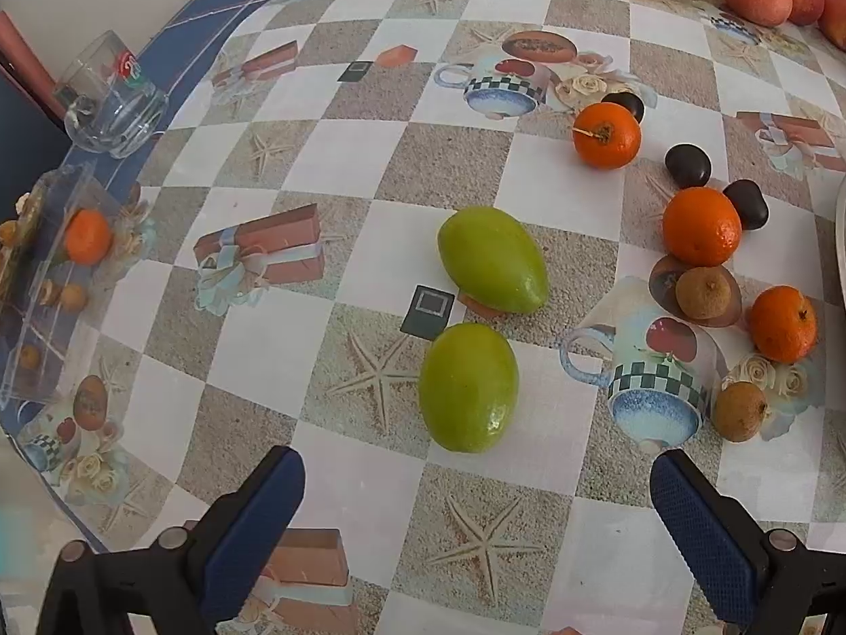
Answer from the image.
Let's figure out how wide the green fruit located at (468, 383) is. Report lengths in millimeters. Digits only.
38
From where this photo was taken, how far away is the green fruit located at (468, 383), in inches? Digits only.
6.0
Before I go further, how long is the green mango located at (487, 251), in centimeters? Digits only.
5.3
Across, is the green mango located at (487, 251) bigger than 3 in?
no
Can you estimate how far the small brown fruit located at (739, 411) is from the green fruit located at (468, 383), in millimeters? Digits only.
116
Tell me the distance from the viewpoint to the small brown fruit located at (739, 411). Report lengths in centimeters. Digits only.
14.9
